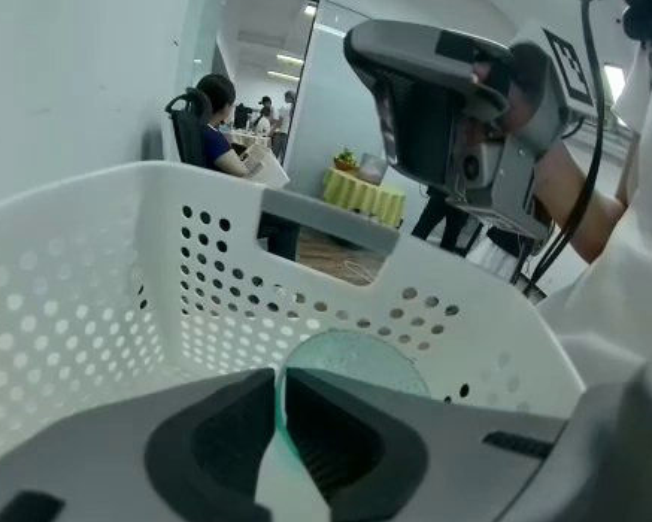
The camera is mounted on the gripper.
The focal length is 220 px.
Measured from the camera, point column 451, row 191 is 0.6 feet away.
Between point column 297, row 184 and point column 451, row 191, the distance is 8.0 feet.
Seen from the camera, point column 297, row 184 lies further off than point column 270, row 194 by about 7.6 feet.
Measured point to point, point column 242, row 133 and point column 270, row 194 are 11.3 feet apart.
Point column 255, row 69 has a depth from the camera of 6.7 feet.
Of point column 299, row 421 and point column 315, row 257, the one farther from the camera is point column 315, row 257.
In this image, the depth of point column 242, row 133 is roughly 9.3 feet.
